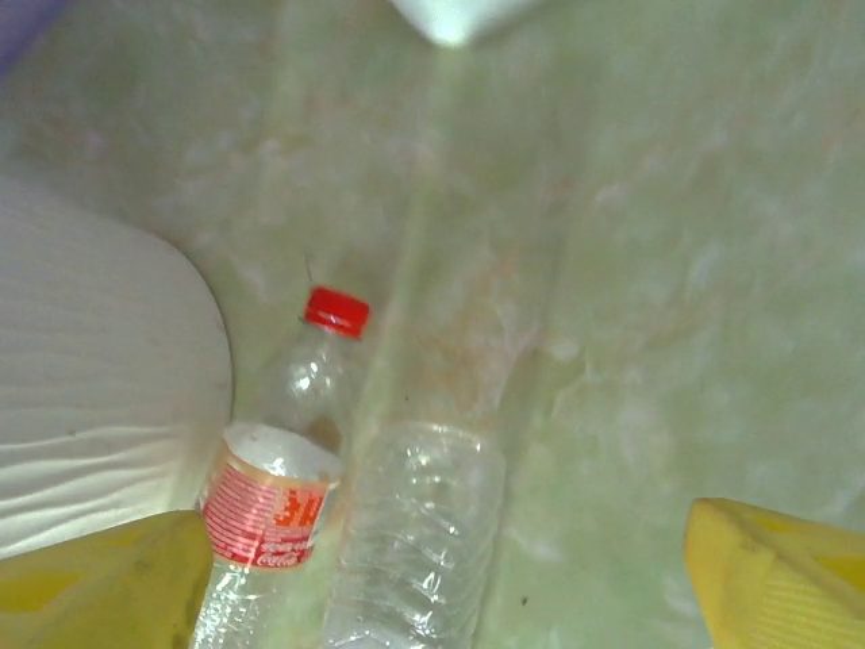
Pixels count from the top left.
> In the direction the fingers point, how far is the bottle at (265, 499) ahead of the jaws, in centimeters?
10.6
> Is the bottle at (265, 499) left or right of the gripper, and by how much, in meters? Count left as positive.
+0.076
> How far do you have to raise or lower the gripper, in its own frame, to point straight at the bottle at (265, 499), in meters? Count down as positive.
+0.092
